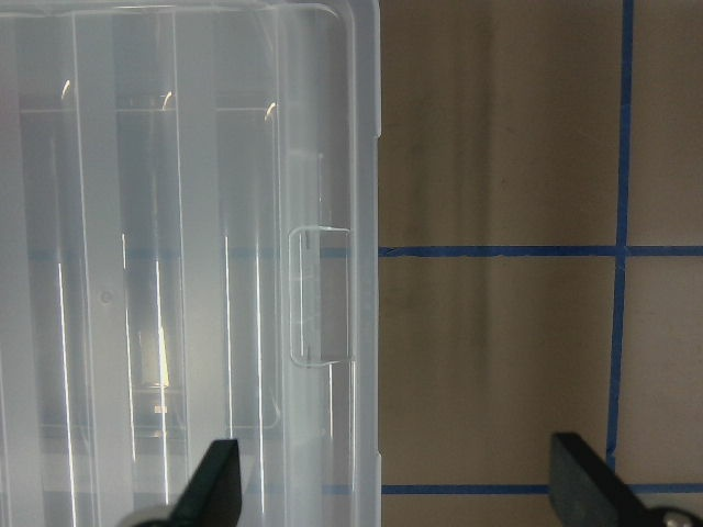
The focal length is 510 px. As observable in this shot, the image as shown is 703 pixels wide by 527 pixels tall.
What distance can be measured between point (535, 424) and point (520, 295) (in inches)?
5.16

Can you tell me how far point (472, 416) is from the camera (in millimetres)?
510

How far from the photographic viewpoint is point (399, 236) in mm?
494

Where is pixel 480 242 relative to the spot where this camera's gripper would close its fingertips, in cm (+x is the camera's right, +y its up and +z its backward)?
(11.1, 7.8, -33.5)

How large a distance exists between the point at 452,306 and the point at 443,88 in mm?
209

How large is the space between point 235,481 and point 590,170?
45.8cm

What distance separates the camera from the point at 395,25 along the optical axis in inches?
18.72

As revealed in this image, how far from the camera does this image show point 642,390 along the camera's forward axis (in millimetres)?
506

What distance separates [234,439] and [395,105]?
1.305ft

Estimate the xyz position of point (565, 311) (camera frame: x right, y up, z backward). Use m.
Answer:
(0.207, -0.047, -0.500)

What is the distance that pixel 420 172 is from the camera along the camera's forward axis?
48.9 centimetres

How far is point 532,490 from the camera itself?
1.693ft

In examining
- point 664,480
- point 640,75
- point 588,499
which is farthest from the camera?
point 664,480

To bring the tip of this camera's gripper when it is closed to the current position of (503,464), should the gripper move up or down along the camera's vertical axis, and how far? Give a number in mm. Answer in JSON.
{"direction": "down", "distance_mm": 145}

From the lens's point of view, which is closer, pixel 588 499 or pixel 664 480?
pixel 588 499

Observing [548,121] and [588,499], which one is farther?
[548,121]

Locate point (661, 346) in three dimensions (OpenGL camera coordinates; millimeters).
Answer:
(303, -82, -502)

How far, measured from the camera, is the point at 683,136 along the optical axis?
0.484 meters

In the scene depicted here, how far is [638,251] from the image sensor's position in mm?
494

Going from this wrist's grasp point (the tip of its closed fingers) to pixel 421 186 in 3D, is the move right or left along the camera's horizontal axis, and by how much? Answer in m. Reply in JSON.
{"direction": "right", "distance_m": 0.053}

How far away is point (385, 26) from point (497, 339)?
1.040 ft

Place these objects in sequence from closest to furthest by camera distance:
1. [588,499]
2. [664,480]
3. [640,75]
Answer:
[588,499], [640,75], [664,480]

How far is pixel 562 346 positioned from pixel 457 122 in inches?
9.51

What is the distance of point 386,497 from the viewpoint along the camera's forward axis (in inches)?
20.37

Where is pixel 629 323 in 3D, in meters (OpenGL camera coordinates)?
(0.271, -0.059, -0.500)

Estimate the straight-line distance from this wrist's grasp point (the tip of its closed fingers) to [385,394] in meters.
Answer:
0.358

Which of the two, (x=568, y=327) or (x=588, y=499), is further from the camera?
(x=568, y=327)
